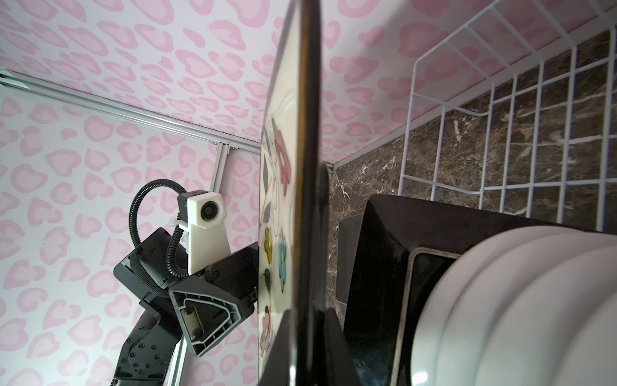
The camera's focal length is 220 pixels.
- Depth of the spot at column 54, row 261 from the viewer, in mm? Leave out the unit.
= 587
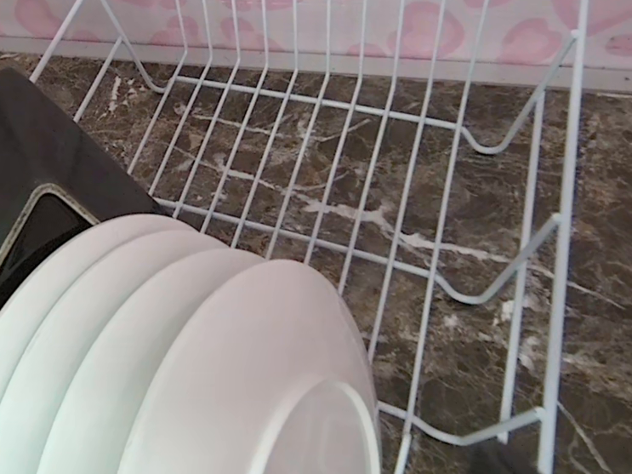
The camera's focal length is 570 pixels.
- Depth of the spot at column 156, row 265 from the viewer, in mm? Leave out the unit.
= 244
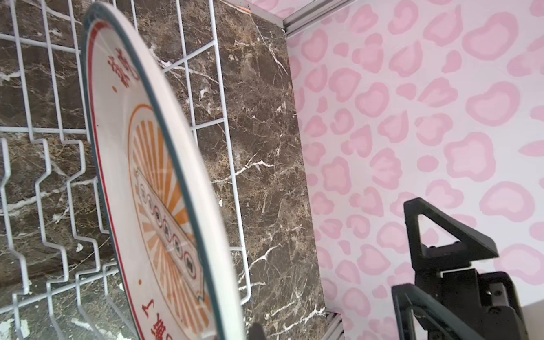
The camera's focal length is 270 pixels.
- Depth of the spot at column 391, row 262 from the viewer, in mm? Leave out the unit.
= 681
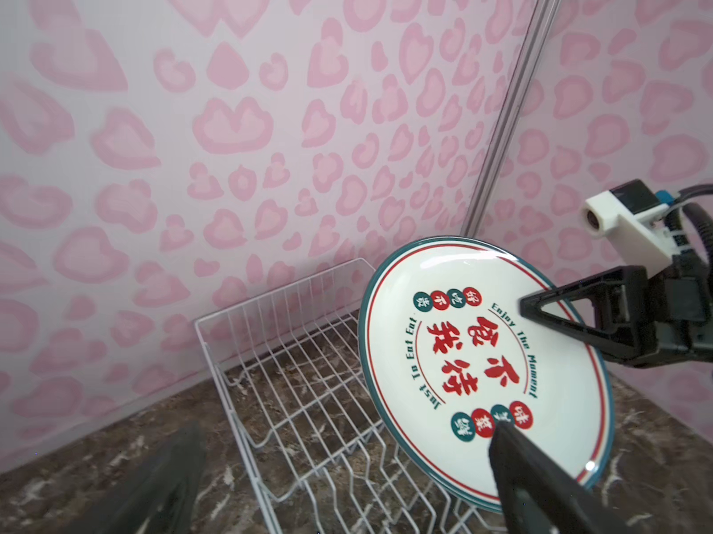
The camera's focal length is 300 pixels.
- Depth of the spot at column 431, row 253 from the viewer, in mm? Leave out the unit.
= 283
